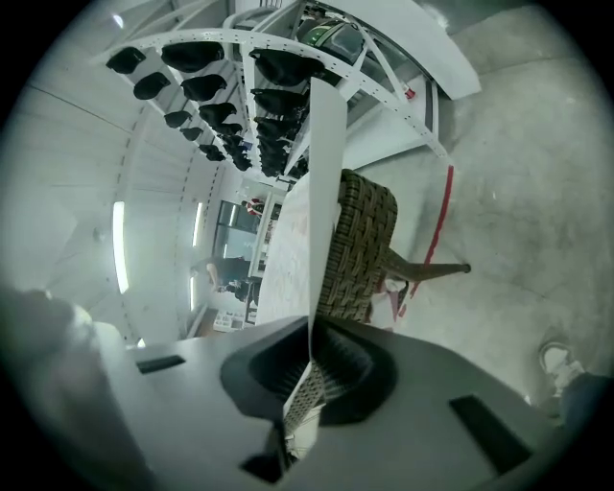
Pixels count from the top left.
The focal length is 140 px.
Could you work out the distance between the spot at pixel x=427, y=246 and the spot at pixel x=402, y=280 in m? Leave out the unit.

0.438

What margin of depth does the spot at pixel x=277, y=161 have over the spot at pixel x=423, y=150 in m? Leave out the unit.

0.771

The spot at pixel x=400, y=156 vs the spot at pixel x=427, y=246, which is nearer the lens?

spot at pixel x=427, y=246

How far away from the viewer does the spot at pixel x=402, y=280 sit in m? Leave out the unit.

0.310

